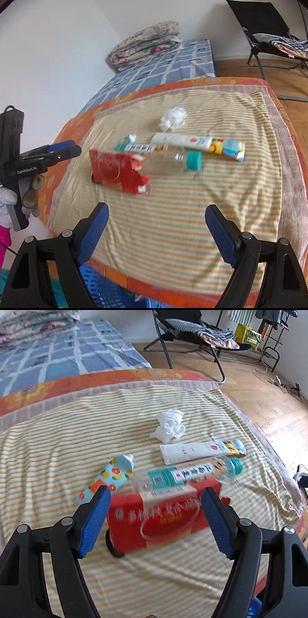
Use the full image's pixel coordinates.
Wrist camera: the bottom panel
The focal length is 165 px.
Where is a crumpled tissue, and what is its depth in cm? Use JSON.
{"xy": [170, 423], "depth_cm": 29.5}
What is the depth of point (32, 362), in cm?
51.6
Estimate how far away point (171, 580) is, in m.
0.163
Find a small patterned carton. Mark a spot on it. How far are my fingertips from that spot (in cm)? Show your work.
Where the fingertips would meet: at (154, 489), depth ≈ 13.1 cm
Small patterned carton: at (109, 477), depth ≈ 23.0 cm
Forward = object depth - fingertip depth = 23.0 - 13.1 = 9.9 cm
Right of the fingertips ≈ -6.6 cm
Down from the fingertips ≈ 1.0 cm
Total distance = sqrt(forward^2 + right^2 + down^2) = sqrt(9.9^2 + (-6.6)^2 + 1.0^2) = 11.9 cm
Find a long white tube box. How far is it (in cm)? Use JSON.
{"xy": [202, 452], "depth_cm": 28.2}
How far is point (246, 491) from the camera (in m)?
0.269
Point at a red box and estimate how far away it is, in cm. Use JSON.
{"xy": [162, 519], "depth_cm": 16.7}
